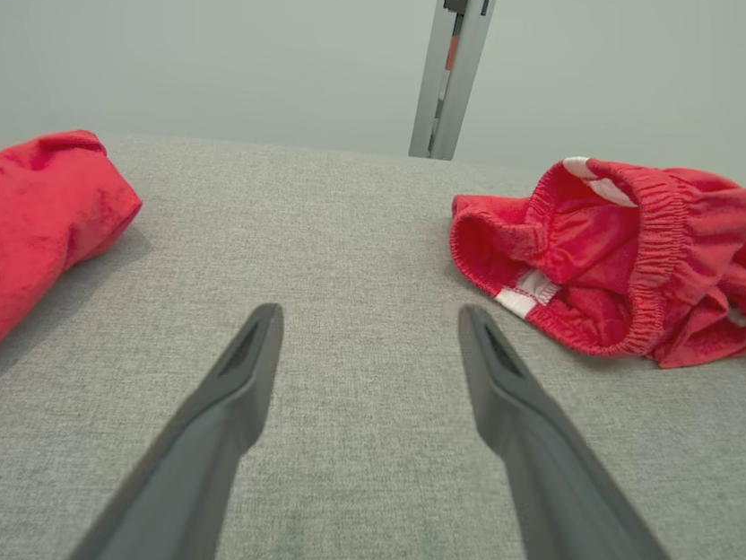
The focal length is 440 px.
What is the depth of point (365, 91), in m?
0.658
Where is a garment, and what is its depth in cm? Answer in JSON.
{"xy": [644, 265], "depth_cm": 19.9}
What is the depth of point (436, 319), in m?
0.234
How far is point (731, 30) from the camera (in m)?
0.642
